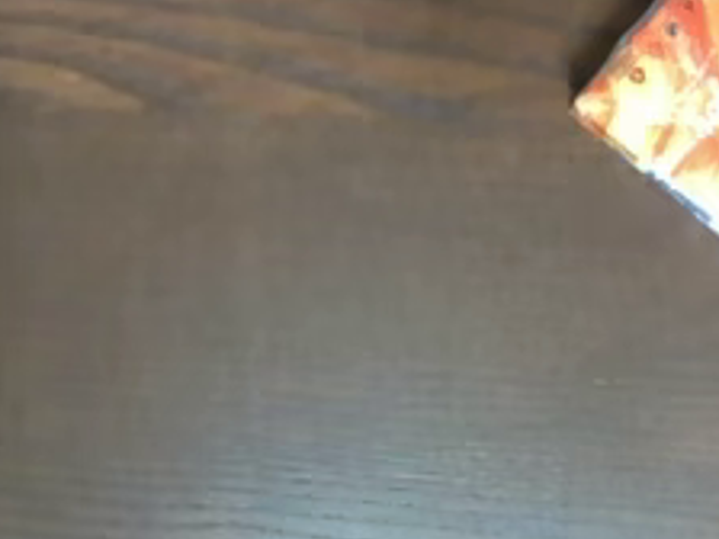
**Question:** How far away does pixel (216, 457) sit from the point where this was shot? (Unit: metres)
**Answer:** Somewhere near 0.343 metres.

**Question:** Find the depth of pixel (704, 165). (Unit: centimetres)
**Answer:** Depth: 29.5 centimetres.

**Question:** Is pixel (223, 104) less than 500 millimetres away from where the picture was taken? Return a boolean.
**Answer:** true

